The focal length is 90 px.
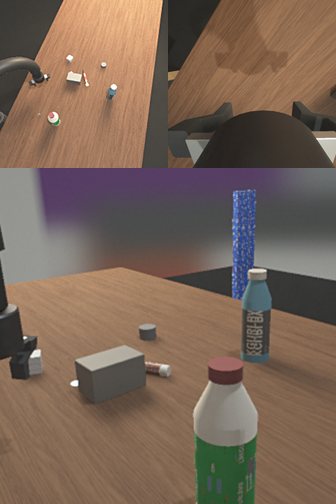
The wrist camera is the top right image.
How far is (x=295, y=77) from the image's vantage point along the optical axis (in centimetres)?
18.1

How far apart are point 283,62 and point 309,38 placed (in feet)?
0.21

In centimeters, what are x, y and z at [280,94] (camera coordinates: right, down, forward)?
(6.8, 2.6, 19.7)

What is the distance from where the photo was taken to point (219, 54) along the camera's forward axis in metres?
0.19

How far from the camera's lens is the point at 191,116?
0.796ft

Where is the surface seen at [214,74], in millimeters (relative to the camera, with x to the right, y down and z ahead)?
(-80, -20, 201)

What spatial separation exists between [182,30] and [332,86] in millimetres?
1447

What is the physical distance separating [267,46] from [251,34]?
3.8cm

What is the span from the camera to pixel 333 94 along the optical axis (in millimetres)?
178

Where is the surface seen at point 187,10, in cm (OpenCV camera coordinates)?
(-67.0, -78.1, 101.2)

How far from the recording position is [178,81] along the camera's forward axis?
0.708 feet

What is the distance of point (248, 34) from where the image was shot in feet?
0.55

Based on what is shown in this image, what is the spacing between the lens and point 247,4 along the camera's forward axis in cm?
15.4

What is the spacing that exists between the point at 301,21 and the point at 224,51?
157 mm

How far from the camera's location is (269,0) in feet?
0.48

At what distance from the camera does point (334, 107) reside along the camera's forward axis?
0.626 feet
